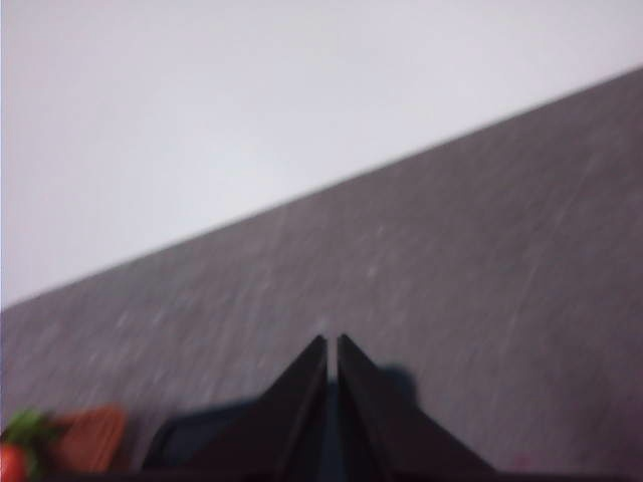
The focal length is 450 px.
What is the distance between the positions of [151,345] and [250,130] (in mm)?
360

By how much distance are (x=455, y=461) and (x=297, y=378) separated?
0.039 metres

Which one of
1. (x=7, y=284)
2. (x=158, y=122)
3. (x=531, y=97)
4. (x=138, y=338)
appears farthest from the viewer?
(x=7, y=284)

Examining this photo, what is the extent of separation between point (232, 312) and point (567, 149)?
0.471m

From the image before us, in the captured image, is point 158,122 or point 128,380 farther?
point 158,122

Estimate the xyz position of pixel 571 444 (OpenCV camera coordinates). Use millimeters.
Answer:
(161, 137, 305)

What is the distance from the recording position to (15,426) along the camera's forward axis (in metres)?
0.466

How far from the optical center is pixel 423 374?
0.396m

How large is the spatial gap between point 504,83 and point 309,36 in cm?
29.2

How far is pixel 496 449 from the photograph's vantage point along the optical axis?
1.057 feet

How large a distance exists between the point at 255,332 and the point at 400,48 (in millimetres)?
442

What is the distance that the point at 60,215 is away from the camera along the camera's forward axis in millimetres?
848

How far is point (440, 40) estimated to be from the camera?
0.644 metres

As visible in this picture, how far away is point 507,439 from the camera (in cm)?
32.4

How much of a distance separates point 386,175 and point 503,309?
0.355 m

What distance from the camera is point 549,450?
308 millimetres

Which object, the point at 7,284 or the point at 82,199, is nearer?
the point at 82,199

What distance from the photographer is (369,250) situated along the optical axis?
0.573 m

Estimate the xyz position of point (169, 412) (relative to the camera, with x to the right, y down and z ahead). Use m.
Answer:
(-0.174, 0.187, 0.494)

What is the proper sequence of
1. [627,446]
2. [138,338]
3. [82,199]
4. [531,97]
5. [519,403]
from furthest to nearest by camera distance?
1. [82,199]
2. [531,97]
3. [138,338]
4. [519,403]
5. [627,446]

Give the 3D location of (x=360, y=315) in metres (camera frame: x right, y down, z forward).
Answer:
(0.032, 0.082, 0.487)

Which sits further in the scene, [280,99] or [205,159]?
[205,159]

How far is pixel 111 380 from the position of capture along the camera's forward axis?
58.9cm
